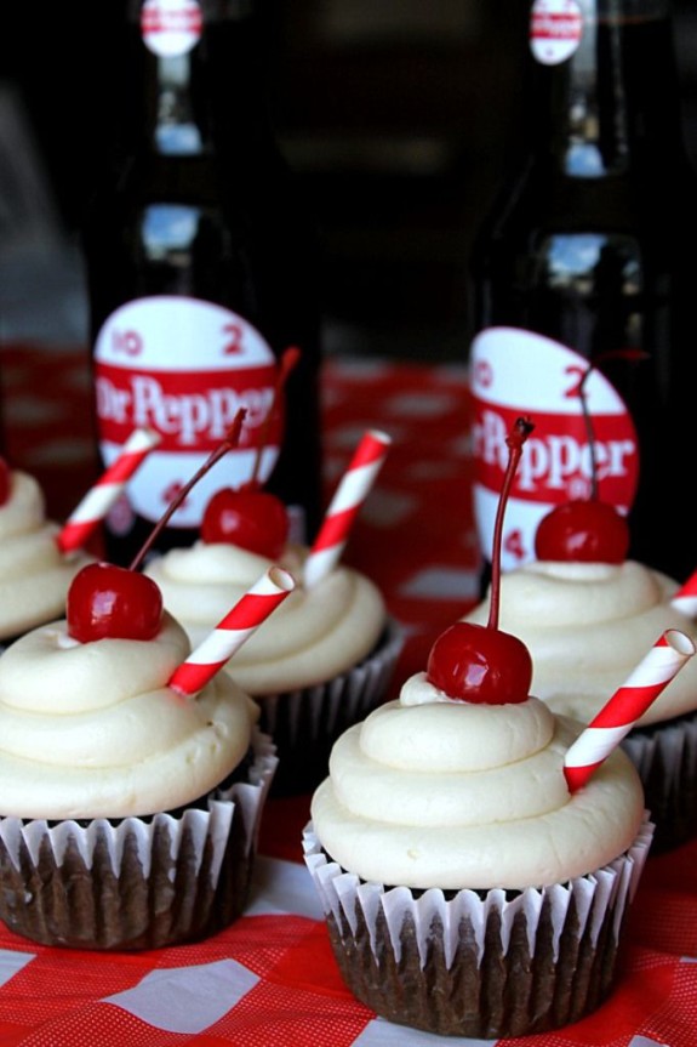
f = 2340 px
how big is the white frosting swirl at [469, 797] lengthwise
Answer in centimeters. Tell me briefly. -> It comes to about 6.2 centimetres.
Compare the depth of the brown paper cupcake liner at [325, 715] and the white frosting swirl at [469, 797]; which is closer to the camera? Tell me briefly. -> The white frosting swirl is in front.
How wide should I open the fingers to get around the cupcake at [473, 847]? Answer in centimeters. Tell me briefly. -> I'd say 6.6 centimetres.
